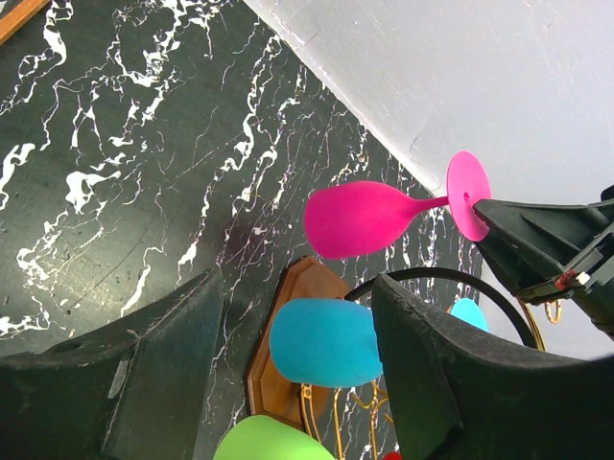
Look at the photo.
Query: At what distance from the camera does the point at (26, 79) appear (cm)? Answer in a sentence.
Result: The camera sees the point at (26, 79) at a depth of 33.1 centimetres.
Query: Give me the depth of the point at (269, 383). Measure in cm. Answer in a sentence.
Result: The point at (269, 383) appears at a camera distance of 44.8 centimetres.
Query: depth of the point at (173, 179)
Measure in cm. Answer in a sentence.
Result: Relative to the camera, the point at (173, 179) sits at a depth of 41.3 centimetres.
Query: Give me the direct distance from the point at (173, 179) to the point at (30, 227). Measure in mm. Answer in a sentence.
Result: The Euclidean distance from the point at (173, 179) to the point at (30, 227) measures 143 millimetres.
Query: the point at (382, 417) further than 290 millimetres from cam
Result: Yes.
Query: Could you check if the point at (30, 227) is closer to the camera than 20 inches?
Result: Yes.
